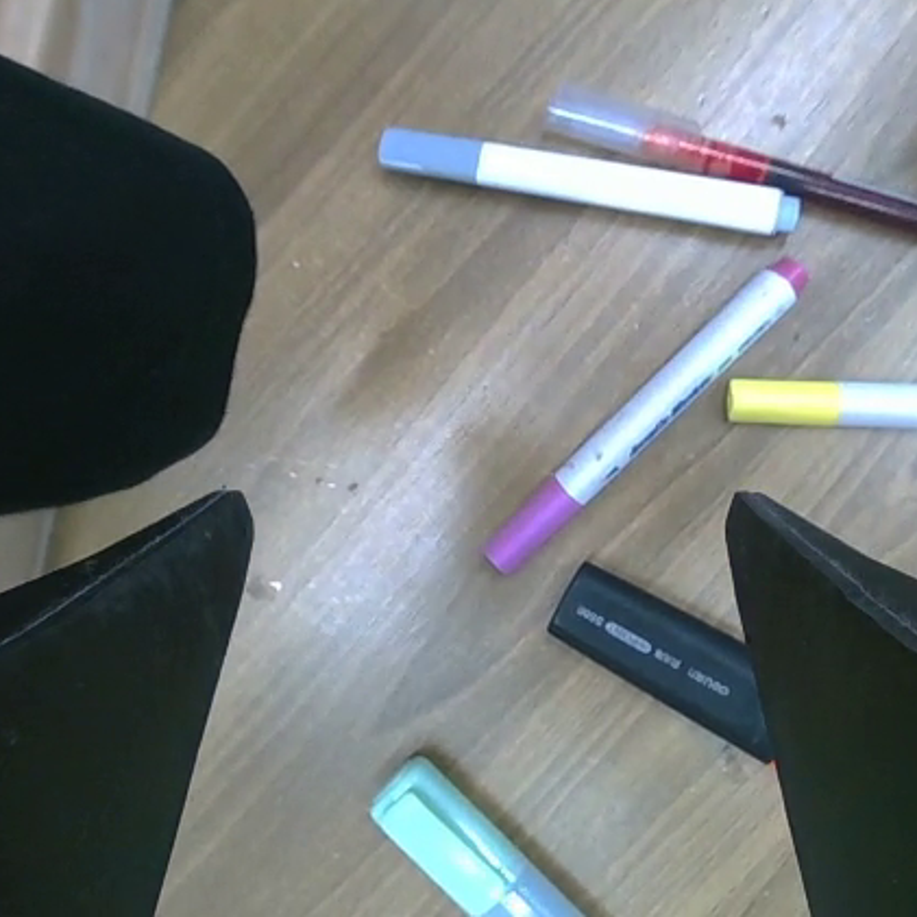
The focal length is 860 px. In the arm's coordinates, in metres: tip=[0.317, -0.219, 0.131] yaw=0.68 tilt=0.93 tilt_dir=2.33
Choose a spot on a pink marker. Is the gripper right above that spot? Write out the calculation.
Pink marker: at (769, 295)
Spot straight below the gripper: (537, 487)
Error right in the image ≈ 0.067 m
Error up in the image ≈ 0.054 m
Image right, in the arm's axes = (cos(yaw), sin(yaw)) = (cos(0.68), sin(0.68)) = (0.778, 0.629)
Image up, in the arm's axes = (-sin(yaw), cos(yaw)) = (-0.629, 0.778)
Move = error right × image right + error up × image up = 0.067 × (0.778, 0.629) + 0.054 × (-0.629, 0.778) = (0.018, 0.084) m
Target = tip + move = (0.317, -0.219) + (0.018, 0.084) = (0.335, -0.135) m
Length of the move = √(0.018² + 0.084²) = 0.086 m
Lined up (within 0.02 m)? 0.086 ≥ 0.02, so no
